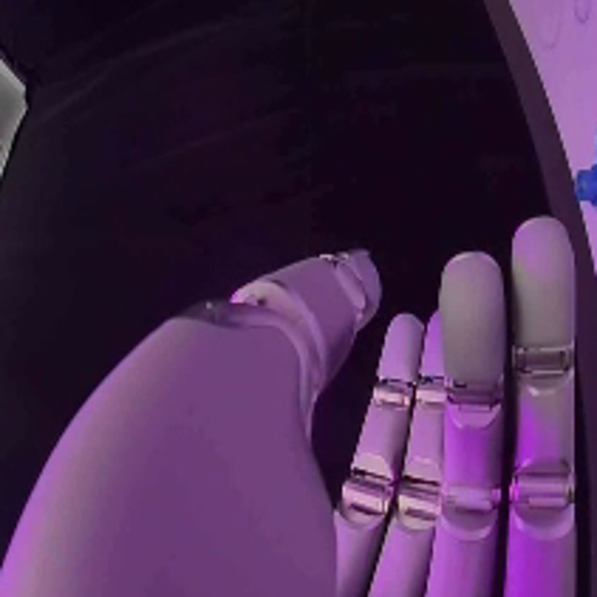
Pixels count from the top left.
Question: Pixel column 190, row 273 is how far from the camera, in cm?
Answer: roughly 81.3 centimetres

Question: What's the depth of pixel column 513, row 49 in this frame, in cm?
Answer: roughly 35.7 centimetres

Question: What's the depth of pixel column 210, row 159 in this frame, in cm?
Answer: roughly 90.5 centimetres

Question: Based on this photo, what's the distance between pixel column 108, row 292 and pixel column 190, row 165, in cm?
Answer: roughly 31.9 centimetres

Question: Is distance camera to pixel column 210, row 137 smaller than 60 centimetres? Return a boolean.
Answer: false

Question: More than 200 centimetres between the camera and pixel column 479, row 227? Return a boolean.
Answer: false

